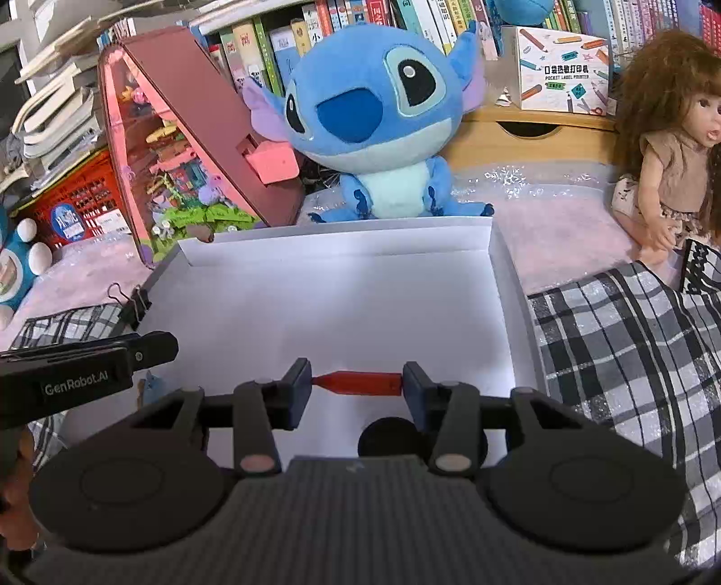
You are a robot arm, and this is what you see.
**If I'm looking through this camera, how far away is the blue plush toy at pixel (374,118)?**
The picture puts the blue plush toy at pixel (374,118) at a depth of 20.5 centimetres.

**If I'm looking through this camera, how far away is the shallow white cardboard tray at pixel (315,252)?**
The picture puts the shallow white cardboard tray at pixel (315,252) at a depth of 28.1 centimetres.

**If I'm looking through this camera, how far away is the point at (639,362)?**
The picture puts the point at (639,362) at a depth of 14.9 centimetres.

